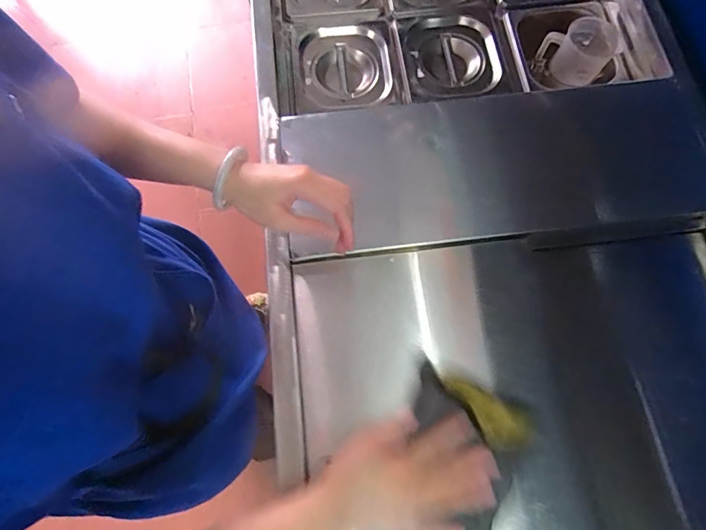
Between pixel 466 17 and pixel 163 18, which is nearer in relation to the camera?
pixel 466 17

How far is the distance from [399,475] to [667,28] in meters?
0.71

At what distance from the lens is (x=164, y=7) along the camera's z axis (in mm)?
1761

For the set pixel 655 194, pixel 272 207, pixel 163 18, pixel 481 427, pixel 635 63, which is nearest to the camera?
pixel 272 207

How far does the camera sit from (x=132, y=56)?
1.70 metres

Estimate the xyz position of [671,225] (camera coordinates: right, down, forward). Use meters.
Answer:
(0.406, -0.050, 0.535)

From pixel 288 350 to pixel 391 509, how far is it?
0.19m

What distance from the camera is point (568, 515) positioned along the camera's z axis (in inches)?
16.90

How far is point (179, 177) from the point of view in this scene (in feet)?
1.28

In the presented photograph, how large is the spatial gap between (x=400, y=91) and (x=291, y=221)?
344mm

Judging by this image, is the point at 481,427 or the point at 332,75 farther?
the point at 332,75

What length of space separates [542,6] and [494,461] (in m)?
0.68

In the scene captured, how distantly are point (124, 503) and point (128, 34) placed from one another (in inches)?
75.36

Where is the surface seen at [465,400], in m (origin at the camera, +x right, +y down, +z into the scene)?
(0.115, 0.139, 0.431)

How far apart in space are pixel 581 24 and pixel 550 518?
66.1 centimetres

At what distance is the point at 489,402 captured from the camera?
42.7 cm

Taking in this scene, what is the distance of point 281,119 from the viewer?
548 mm

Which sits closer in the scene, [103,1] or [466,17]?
[466,17]

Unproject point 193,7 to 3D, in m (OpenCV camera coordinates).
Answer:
(-0.667, -1.079, 1.753)

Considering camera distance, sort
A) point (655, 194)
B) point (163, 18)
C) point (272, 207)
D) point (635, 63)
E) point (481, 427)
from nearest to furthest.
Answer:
point (272, 207) → point (481, 427) → point (655, 194) → point (635, 63) → point (163, 18)

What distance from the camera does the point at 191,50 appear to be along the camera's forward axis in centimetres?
158.1

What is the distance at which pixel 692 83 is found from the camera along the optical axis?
557 mm

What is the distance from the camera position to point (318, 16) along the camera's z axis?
2.170 feet
